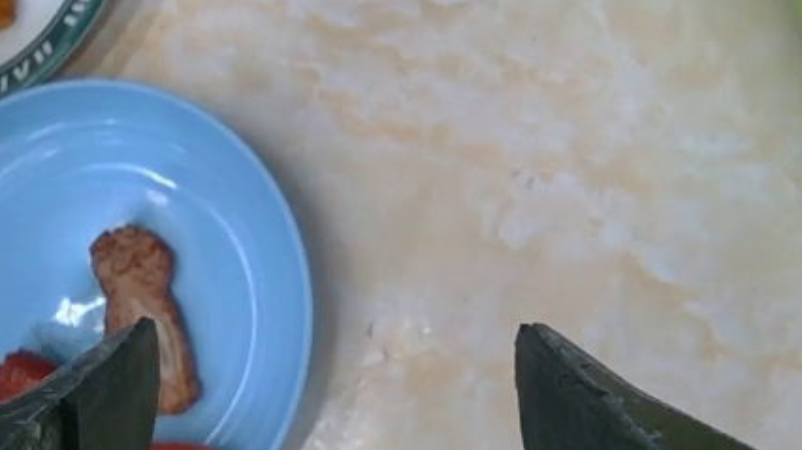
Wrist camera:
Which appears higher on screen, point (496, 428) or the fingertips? The fingertips.
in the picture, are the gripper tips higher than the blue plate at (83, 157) No.
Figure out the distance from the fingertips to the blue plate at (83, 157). 24 cm.
